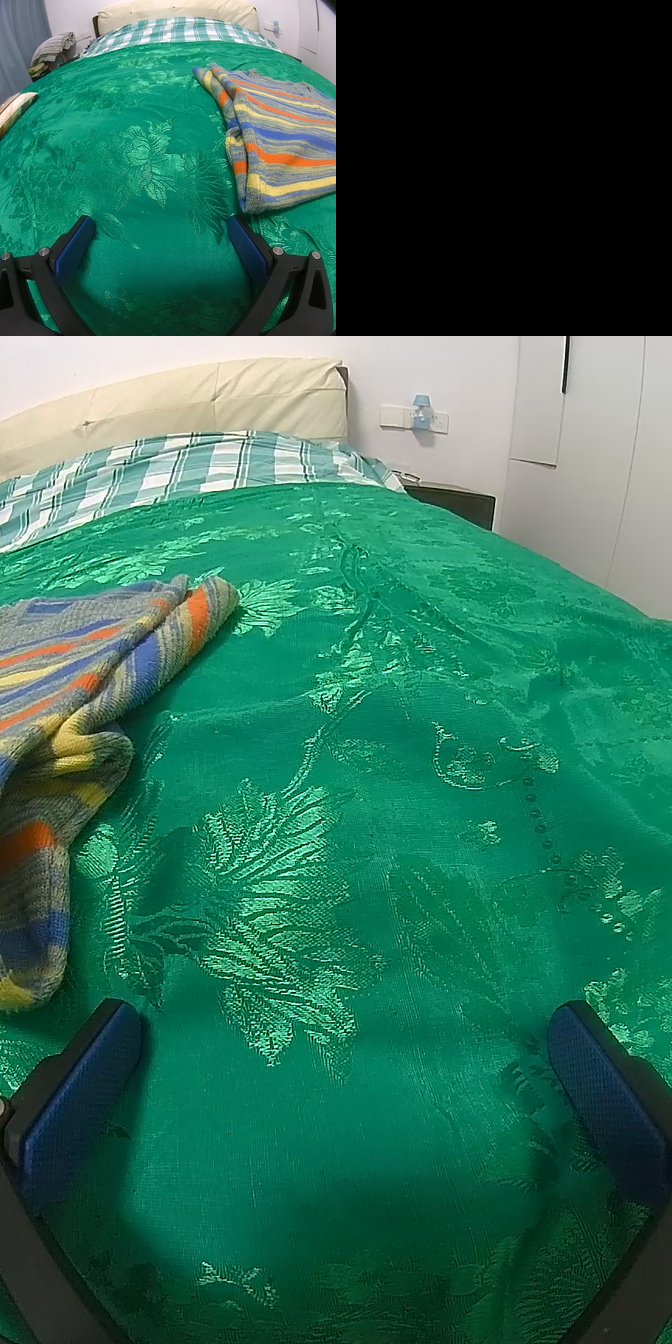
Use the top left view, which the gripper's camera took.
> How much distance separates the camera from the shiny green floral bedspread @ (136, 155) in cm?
16
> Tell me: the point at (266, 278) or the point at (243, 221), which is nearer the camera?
point at (266, 278)
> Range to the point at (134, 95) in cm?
25
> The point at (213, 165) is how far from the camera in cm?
14
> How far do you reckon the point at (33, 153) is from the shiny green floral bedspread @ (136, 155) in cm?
18
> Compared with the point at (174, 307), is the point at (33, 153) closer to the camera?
No.
